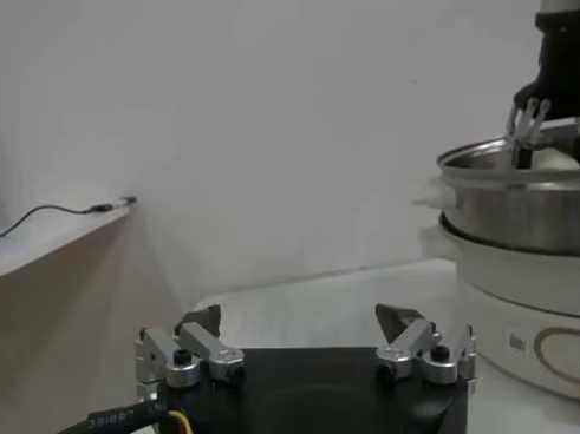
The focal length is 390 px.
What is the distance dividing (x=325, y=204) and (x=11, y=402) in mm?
852

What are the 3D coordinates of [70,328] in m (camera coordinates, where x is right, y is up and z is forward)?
(-0.472, -0.239, 0.812)

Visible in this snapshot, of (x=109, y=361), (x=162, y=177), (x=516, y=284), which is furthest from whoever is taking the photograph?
(x=109, y=361)

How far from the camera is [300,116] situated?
691 millimetres

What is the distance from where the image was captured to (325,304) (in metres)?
0.633

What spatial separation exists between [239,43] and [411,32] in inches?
11.46

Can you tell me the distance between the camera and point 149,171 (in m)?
0.729

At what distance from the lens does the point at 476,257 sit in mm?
387

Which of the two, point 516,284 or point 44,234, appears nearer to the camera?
point 516,284

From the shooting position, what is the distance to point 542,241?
326mm

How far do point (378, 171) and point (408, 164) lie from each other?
5.3cm

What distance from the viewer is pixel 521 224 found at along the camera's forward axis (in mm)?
335

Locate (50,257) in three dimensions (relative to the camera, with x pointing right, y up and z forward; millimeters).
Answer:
(-492, -83, 776)

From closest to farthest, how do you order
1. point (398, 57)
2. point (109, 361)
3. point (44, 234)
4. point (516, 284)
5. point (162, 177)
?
point (516, 284), point (44, 234), point (398, 57), point (162, 177), point (109, 361)

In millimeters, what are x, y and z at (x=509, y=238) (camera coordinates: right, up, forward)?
(195, -19, 349)

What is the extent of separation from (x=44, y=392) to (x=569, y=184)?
3.403 ft

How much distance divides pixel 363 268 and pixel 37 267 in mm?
666

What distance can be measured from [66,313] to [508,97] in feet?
3.110

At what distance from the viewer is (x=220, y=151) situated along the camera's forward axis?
0.712 metres

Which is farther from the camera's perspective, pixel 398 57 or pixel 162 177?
pixel 162 177

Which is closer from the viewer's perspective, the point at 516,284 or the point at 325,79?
the point at 516,284

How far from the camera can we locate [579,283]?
0.316m

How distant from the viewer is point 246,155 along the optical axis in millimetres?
711
